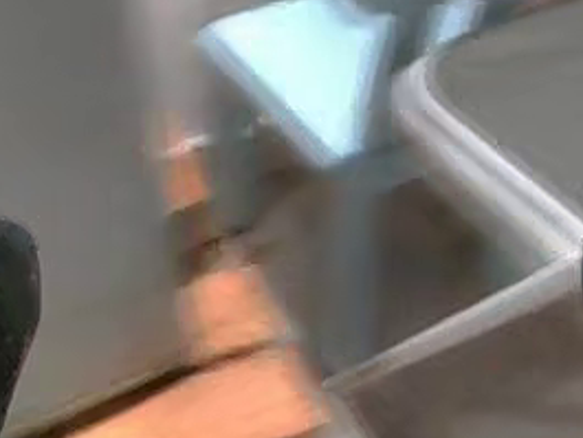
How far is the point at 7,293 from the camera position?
9.2 cm

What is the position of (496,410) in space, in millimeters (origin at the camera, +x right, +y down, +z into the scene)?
(214, 202, 945)

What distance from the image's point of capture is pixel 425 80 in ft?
2.267

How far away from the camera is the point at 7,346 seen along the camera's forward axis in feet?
0.307

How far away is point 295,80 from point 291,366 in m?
0.297

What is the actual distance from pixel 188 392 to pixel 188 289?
11.8 cm

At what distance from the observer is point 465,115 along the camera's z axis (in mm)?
658

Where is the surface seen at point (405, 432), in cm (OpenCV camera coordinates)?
(11.8, 22.4, 93.7)

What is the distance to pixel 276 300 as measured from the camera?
3.539ft

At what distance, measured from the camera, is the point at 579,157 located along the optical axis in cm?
61.9

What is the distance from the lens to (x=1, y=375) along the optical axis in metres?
0.092

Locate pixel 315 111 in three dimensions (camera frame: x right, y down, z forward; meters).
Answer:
(0.022, -0.104, 0.873)

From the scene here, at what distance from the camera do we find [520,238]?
61.4cm

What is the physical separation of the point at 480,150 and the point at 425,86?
0.080 m

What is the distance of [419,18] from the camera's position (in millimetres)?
703
